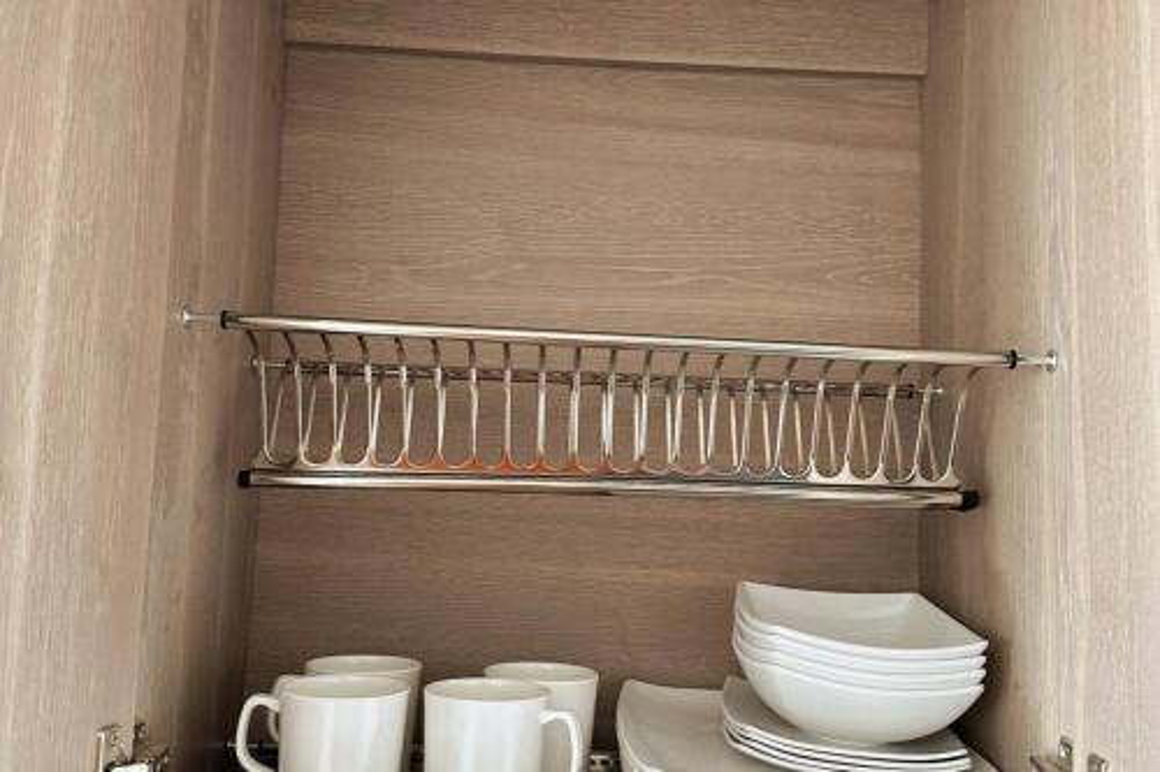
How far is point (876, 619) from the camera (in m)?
1.091
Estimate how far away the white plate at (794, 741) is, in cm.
94.5
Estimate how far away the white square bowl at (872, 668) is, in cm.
88.6
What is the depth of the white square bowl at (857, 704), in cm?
89.2
